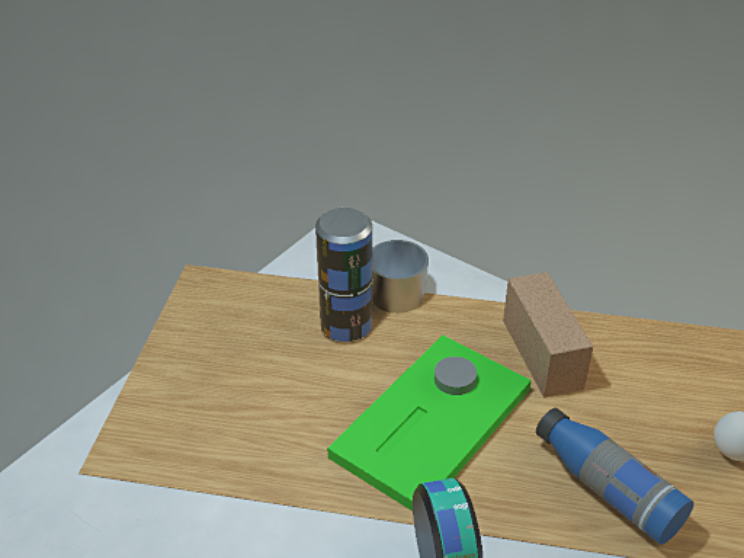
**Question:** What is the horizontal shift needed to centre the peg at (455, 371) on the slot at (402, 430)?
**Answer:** Roughly 8 cm.

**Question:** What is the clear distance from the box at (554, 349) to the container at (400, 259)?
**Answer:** Roughly 8 cm.

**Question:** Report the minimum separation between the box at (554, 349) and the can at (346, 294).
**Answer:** Roughly 13 cm.

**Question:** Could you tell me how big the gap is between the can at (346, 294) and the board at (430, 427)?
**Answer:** Roughly 6 cm.

